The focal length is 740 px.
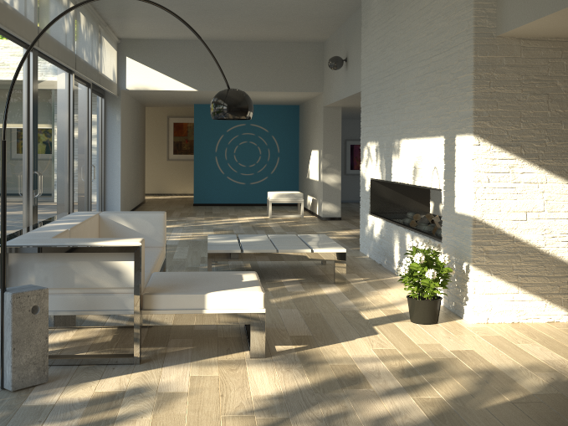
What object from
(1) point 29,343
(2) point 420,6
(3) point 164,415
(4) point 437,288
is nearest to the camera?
(3) point 164,415

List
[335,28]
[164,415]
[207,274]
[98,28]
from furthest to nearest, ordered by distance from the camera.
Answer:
[335,28] → [98,28] → [207,274] → [164,415]

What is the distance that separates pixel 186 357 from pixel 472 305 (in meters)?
2.04

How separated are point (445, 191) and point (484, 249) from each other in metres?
0.67

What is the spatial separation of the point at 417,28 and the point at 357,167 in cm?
1110

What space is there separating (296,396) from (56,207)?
16.4ft

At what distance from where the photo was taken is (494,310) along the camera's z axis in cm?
514

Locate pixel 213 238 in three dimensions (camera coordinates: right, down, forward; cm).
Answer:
(-69, 25, 731)

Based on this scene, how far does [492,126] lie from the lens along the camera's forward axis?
5.04m

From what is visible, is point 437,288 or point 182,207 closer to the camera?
point 437,288

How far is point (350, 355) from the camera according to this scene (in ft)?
14.1

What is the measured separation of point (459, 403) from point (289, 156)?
1279 cm

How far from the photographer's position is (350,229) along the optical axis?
37.0 feet

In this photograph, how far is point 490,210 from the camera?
509cm

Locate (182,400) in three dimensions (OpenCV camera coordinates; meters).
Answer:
(-0.47, 0.87, 3.51)

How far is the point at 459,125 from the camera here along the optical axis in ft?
17.3

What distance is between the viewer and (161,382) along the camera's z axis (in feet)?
12.4

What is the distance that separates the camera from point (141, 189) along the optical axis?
1629 centimetres

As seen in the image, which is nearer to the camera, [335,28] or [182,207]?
[335,28]

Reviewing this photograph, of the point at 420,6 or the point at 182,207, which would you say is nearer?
the point at 420,6

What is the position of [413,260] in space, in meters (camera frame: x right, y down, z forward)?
(0.87, 0.32, 5.04)

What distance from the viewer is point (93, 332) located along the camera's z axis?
4.78 meters

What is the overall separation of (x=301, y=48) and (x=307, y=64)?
0.95 ft
